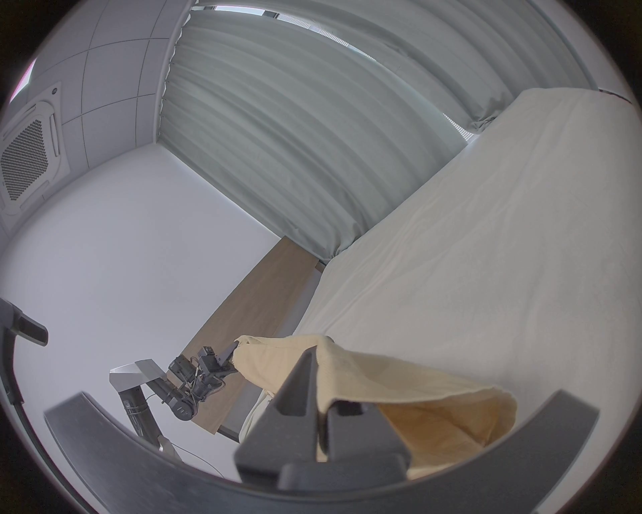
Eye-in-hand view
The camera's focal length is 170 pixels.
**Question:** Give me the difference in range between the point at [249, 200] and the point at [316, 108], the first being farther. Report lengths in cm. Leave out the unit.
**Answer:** 58.3

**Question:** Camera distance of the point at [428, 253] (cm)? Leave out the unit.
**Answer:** 50.2

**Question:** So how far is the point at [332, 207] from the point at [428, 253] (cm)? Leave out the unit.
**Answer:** 88.0

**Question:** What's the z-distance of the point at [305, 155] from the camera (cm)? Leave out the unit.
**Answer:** 109.4

